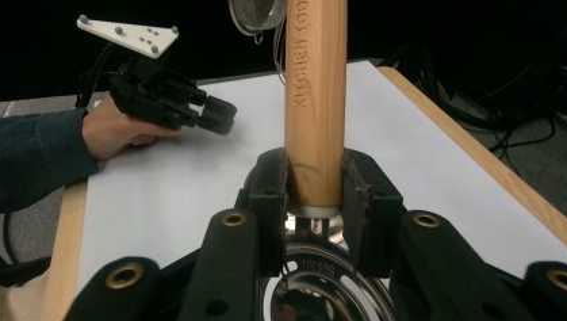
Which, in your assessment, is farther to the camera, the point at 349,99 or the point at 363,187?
the point at 349,99

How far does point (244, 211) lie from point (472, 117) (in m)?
1.686

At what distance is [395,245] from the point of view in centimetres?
7.4

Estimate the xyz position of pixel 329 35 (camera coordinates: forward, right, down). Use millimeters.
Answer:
(98, 15, -41)

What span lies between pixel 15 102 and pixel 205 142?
5.423ft

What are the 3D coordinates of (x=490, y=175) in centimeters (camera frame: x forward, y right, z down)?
(41.5, 29.4, 2.1)

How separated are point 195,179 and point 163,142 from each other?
3.41 inches

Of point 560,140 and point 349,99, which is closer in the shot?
point 349,99

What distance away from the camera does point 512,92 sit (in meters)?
1.320

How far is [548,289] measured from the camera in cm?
5.6

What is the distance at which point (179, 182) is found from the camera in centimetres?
36.5

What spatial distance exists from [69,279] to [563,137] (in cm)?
196.8

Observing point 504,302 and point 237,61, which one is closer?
point 504,302

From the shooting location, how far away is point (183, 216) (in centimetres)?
33.2

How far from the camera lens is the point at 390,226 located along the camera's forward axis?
0.250ft

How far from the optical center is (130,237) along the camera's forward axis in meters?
0.311

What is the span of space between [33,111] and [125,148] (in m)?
1.513

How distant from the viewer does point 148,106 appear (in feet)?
1.036

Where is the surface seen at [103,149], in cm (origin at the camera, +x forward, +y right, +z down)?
(35.4, -21.8, -1.3)

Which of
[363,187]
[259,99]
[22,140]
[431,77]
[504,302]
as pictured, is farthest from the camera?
[431,77]

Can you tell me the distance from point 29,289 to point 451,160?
0.538m

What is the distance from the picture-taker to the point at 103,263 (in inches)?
11.47

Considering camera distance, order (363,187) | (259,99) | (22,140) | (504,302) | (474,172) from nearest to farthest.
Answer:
(504,302), (363,187), (22,140), (474,172), (259,99)
